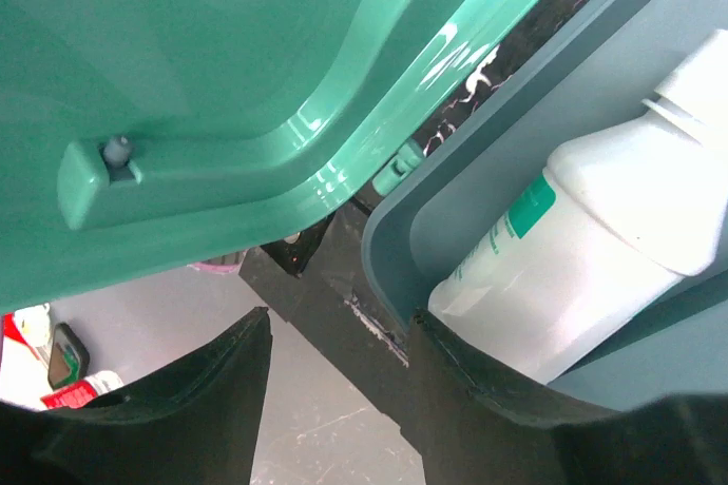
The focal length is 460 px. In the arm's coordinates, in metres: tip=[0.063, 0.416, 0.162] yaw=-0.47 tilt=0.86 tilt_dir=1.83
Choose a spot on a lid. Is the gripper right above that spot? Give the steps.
Lid: pixel (263, 97)
Going straight down, the gripper lands at: (408, 280)
Gap right in the picture ≈ -0.008 m
Gap up in the picture ≈ 0.067 m
Picture right, in the arm's axes = (cos(yaw), sin(yaw)) = (cos(-0.47), sin(-0.47)) = (0.892, -0.453)
Picture up, in the arm's axes = (-sin(yaw), cos(yaw)) = (0.453, 0.892)
Move = gap right × picture right + gap up × picture up = -0.008 × (0.892, -0.453) + 0.067 × (0.453, 0.892) = (0.023, 0.063) m
New position = tip + move = (0.063, 0.416) + (0.023, 0.063) = (0.086, 0.479) m
Length of the move = √(0.023² + 0.063²) = 0.067 m
Lined up (within 0.02 m)? 0.067 ≥ 0.02, so no
